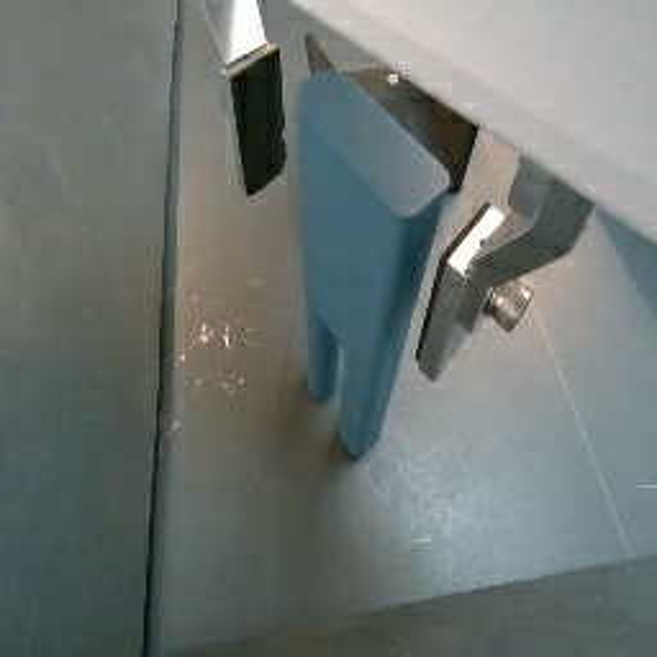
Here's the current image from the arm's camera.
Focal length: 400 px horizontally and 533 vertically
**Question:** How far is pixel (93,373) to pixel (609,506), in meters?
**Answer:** 0.287 meters.

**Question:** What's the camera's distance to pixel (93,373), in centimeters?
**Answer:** 21.2 centimeters.

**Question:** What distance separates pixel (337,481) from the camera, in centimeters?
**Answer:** 22.7 centimeters.

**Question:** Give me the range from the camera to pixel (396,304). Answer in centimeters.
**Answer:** 13.0 centimeters.

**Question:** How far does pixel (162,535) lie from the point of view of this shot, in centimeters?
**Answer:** 21.5 centimeters.

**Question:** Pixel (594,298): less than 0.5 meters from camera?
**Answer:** Yes.

